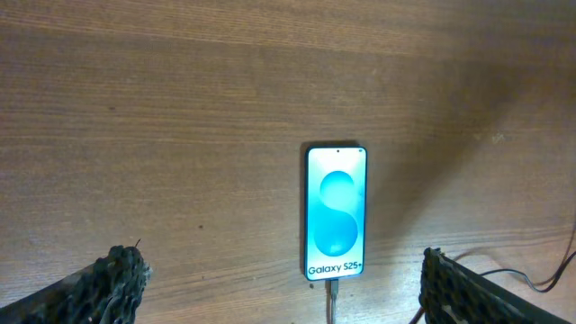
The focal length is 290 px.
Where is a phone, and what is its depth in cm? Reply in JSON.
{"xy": [337, 165], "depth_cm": 33.7}
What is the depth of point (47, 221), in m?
0.270
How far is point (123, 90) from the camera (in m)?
0.278
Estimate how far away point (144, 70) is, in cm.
28.2
